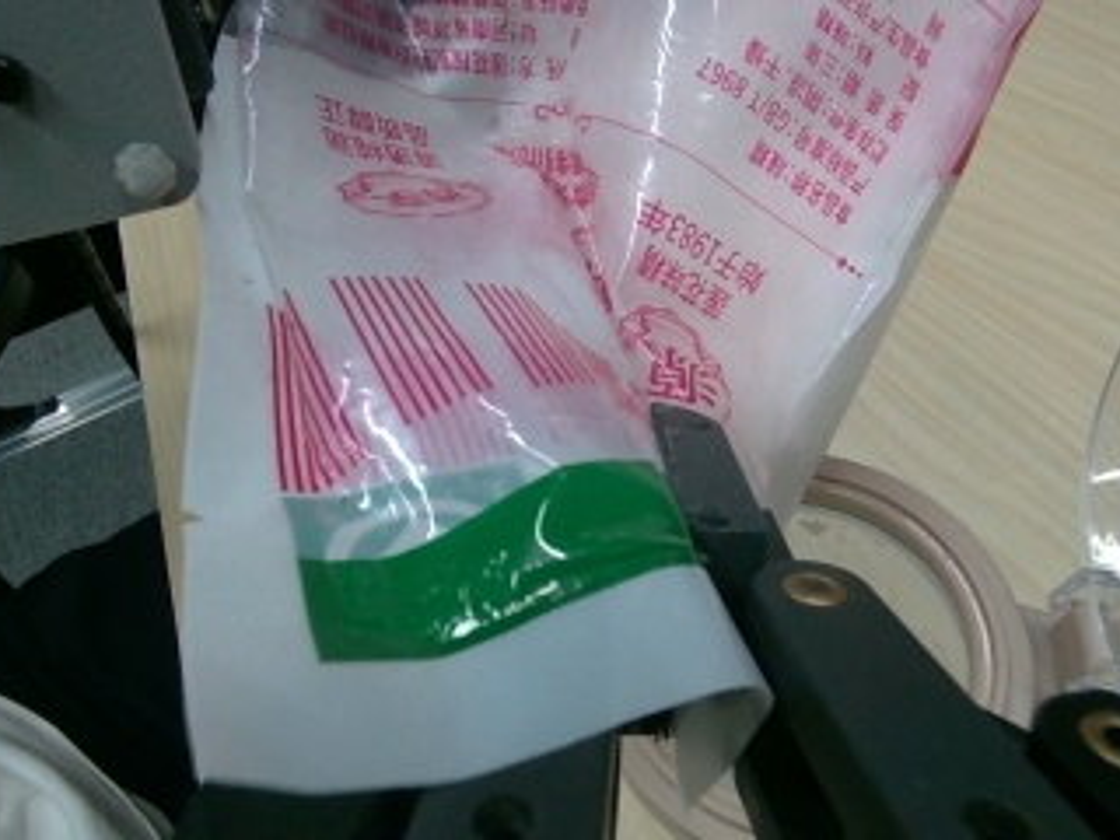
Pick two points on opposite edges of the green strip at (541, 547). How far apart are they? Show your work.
Actual size ≈ 3.7 cm
Opposite edges: (314, 628), (674, 501)
Size in the image = √((674 − 314)² + (628 − 501)²) = 382 px
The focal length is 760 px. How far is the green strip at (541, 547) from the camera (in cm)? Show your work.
Depth = focal length × actual size / size in the image = 760 × 3.7 / 382 = 7.4 cm
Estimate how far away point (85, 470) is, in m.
1.30
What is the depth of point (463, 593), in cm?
6.9
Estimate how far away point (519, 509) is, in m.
0.07
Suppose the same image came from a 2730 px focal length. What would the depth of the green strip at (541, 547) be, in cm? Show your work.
Depth = focal length × actual size / size in the image = 2730 × 3.7 / 382 = 26.4 cm
